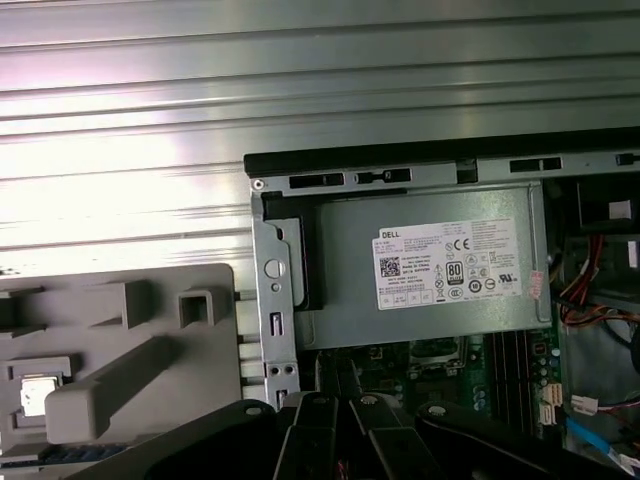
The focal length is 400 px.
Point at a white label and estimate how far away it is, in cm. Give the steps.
Position in the image: (434, 264)
Opposite edges: (375, 269), (517, 256)
Apparent span = √((517 − 375)² + (269 − 256)²) = 143 px
Real span ≈ 7.6 cm
Distance from the camera = focal length × real span / apparent span = 400 × 7.6 / 143 = 21.3 cm
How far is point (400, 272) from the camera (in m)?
0.209
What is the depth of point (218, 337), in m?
0.359
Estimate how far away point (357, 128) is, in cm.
36.3
